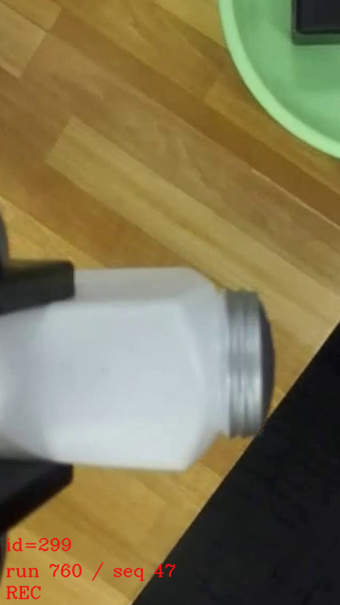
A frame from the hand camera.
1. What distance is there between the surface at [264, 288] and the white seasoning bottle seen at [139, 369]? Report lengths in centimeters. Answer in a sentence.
I'd say 24.7 centimetres.
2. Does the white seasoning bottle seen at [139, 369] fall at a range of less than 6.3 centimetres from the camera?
No.
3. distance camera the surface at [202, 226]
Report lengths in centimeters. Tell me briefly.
Estimated at 39.3 centimetres.
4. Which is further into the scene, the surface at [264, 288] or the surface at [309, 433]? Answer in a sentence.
The surface at [309, 433] sits farther back.
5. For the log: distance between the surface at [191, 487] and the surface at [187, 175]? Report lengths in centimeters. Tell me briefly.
Roughly 16.0 centimetres.
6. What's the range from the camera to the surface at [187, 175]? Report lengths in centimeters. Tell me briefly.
Looks like 39.0 centimetres.
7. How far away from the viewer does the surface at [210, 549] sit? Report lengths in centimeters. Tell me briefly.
Roughly 126.0 centimetres from the viewpoint.
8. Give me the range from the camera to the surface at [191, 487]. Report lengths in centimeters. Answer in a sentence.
The surface at [191, 487] sits about 41.5 centimetres away.
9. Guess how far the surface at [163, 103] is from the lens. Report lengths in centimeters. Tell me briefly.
38.5 centimetres or so.
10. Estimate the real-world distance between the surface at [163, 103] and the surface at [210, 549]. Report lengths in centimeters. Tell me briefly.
Just about 99.9 centimetres.
